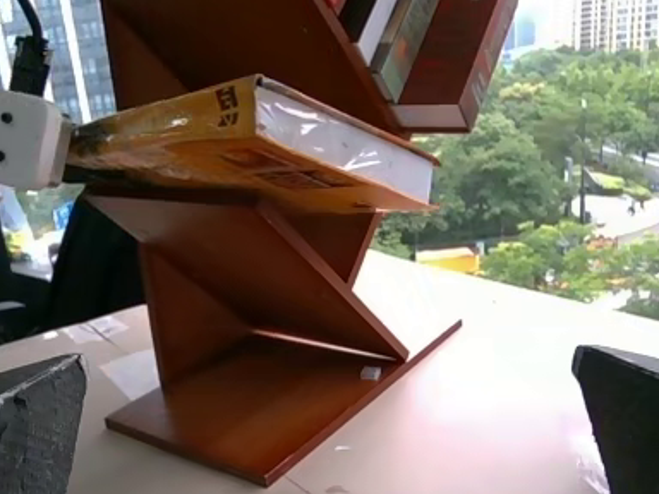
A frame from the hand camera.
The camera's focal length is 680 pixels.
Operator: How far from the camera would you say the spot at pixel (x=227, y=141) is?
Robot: Approximately 29.9 centimetres.
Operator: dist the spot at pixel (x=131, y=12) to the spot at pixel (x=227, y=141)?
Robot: Approximately 22.1 centimetres.
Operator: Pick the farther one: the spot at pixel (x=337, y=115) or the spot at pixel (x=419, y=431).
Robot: The spot at pixel (x=419, y=431) is farther.
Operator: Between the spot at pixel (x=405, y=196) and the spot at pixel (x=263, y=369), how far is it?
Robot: Estimated: 23.1 centimetres.
